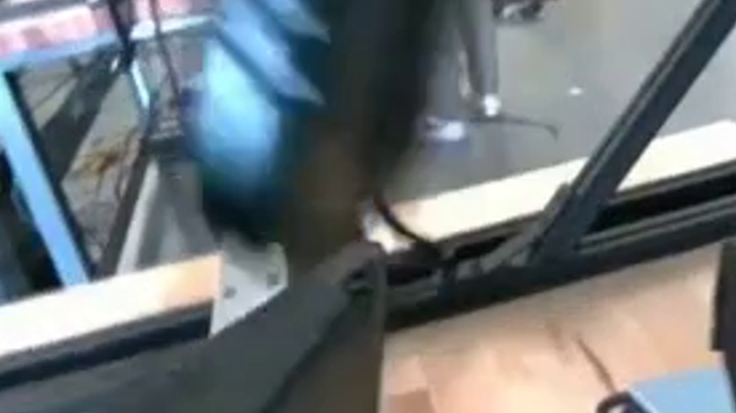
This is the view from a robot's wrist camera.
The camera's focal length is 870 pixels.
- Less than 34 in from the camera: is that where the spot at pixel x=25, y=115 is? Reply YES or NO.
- NO
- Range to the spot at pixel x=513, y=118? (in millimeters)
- Around 2863 mm.
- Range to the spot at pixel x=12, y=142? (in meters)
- The spot at pixel x=12, y=142 sits about 1.804 m away.
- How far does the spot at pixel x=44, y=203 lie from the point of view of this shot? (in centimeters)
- Close to 186.2 cm.
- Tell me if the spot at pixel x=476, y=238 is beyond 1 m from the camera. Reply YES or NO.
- NO
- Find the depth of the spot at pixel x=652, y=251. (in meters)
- Roughly 0.570 m.
